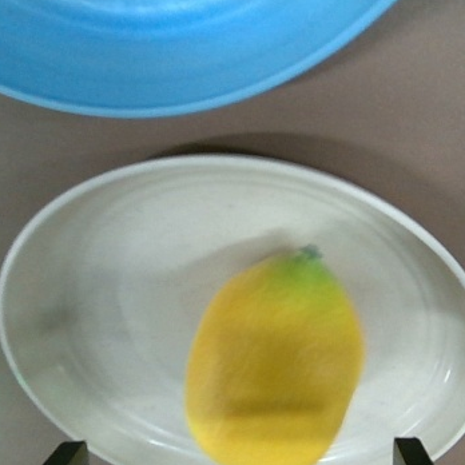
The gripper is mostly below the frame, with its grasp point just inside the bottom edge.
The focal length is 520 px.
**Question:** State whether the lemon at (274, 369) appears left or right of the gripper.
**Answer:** right

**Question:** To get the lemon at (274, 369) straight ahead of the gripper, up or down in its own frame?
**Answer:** up

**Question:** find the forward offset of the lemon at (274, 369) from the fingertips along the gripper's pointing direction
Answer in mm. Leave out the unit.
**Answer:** 11

